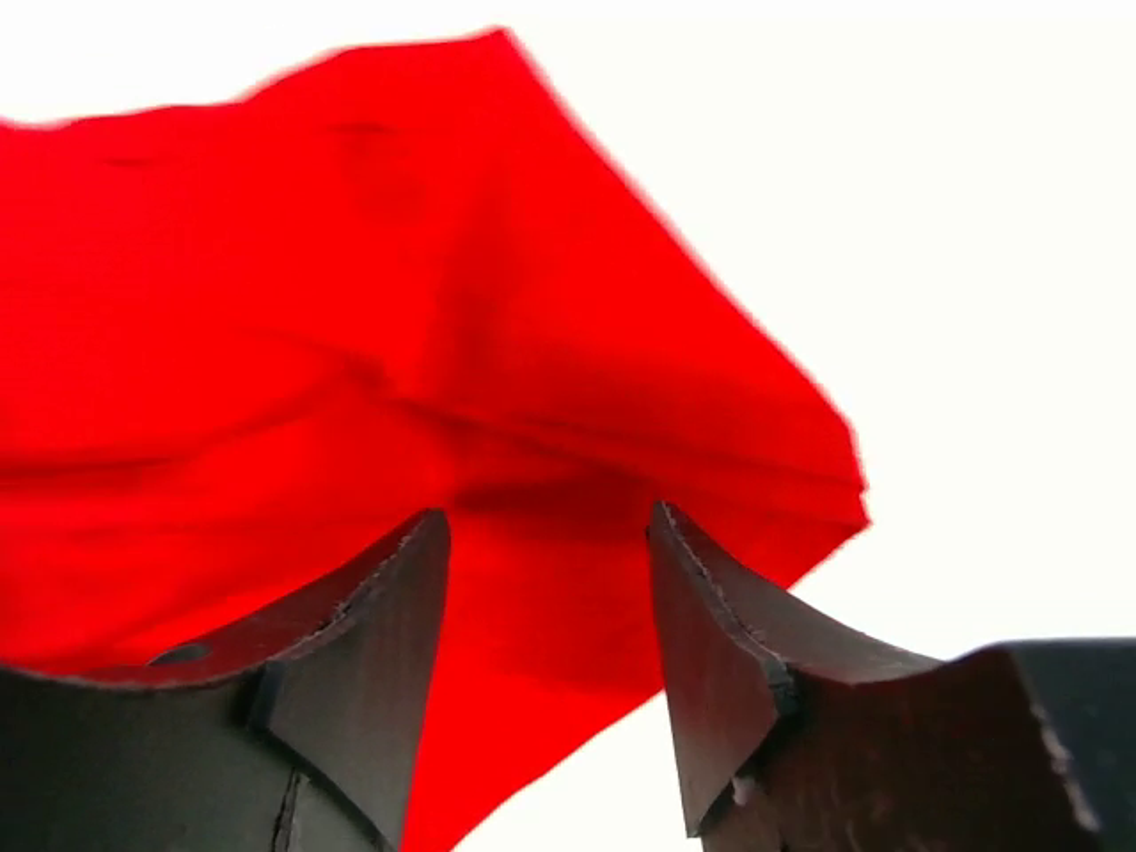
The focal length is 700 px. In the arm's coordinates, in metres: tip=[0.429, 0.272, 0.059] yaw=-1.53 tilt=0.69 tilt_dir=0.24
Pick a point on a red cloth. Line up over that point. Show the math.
Red cloth: at (361, 293)
Going straight down, the gripper lands at: (559, 500)
Error right in the picture ≈ -0.044 m
Error up in the picture ≈ 0.048 m
Picture right, in the arm's axes = (cos(yaw), sin(yaw)) = (cos(-1.53), sin(-1.53)) = (0.041, -0.999)
Picture up, in the arm's axes = (-sin(yaw), cos(yaw)) = (0.999, 0.041)
Move = error right × picture right + error up × picture up = -0.044 × (0.041, -0.999) + 0.048 × (0.999, 0.041) = (0.046, 0.046) m
Target = tip + move = (0.429, 0.272) + (0.046, 0.046) = (0.475, 0.318) m
Length of the move = √(0.046² + 0.046²) = 0.065 m
Lined up before moving (within 0.02 m)? 0.065 ≥ 0.02, so no
